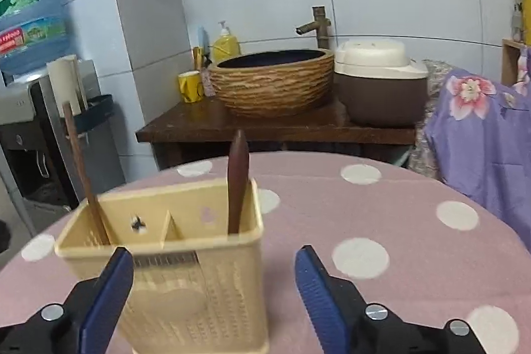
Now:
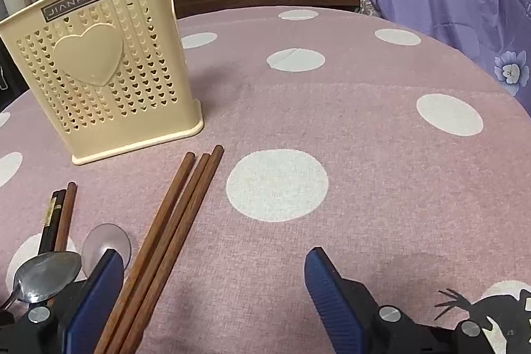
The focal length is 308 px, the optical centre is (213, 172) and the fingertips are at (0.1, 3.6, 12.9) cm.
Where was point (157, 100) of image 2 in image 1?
[231, 334]
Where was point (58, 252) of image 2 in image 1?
out of view
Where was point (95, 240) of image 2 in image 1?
out of view
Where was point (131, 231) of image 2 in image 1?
out of view
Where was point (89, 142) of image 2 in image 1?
[154, 348]
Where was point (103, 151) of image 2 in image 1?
out of view
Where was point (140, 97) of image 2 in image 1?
[213, 330]
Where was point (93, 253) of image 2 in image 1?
out of view
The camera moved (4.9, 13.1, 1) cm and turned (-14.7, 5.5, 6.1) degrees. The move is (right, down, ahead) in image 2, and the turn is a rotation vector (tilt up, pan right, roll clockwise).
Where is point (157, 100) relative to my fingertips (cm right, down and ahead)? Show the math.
Match in image 1: (231, 334)
Lens distortion: too large to triangulate
Estimated depth ≈ 24.6 cm
Right of the camera ≈ -4.6 cm
Down from the camera ≈ -5.9 cm
Offset = (right, down, depth) − fingertips = (-4.6, -5.9, 24.6) − (0.1, 3.6, 12.9) = (-4.7, -9.5, 11.7) cm
Is that point where the fingertips would close? no
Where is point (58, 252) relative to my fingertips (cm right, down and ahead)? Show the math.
Match in image 1: out of view, so can't triangulate
Estimated depth ≈ 19.1 cm
Right of the camera ≈ -10.9 cm
Down from the camera ≈ 5.6 cm
Offset = (right, down, depth) − fingertips = (-10.9, 5.6, 19.1) − (0.1, 3.6, 12.9) = (-11.0, 2.0, 6.2) cm
Is that point where the fingertips would close? no
